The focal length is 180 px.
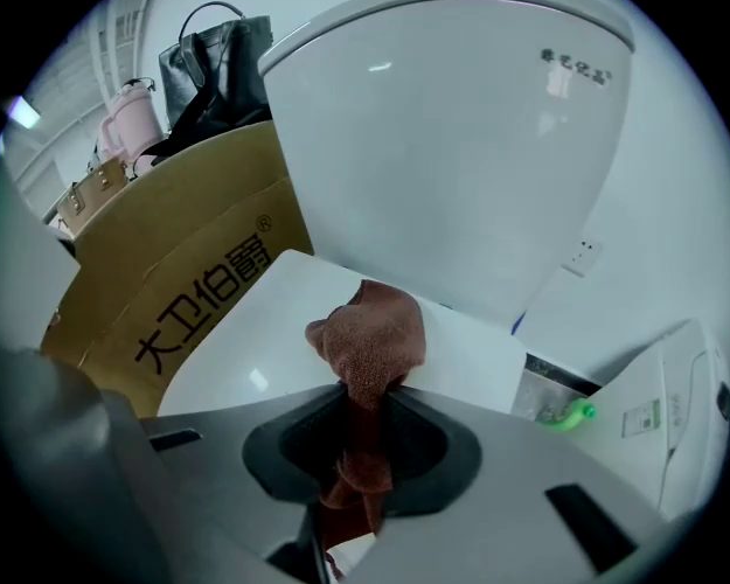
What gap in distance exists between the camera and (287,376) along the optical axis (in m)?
0.162

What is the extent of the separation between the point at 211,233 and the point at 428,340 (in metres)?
0.368

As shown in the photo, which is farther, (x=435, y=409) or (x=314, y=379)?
(x=314, y=379)

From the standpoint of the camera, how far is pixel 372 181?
0.157 meters

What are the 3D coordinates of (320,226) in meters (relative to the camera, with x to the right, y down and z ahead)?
(-0.068, -0.101, 0.257)

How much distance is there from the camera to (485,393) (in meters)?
0.121

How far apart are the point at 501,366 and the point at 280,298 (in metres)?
0.261

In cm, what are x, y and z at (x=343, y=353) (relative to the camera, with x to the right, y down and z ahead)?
(-1.3, 3.8, 10.5)

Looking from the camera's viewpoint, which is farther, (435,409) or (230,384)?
(230,384)

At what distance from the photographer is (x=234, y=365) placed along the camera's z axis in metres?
0.177

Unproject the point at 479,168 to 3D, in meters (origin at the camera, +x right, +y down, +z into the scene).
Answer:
(0.082, -0.089, 0.099)

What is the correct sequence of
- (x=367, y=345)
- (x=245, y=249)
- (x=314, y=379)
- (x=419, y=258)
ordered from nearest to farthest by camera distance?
1. (x=367, y=345)
2. (x=314, y=379)
3. (x=419, y=258)
4. (x=245, y=249)

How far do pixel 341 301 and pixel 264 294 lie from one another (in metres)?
0.122

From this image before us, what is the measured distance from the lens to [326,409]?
7.8cm

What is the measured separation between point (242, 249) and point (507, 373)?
0.439 meters

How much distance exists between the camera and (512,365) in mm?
127

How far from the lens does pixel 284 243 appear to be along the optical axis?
1.240ft

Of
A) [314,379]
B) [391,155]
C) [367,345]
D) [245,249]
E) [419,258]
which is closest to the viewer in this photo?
[367,345]

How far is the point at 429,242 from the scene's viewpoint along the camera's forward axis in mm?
167

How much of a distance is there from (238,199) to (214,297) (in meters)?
0.191

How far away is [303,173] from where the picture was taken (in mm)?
202

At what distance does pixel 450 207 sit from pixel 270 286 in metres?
0.244

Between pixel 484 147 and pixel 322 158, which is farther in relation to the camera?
pixel 322 158
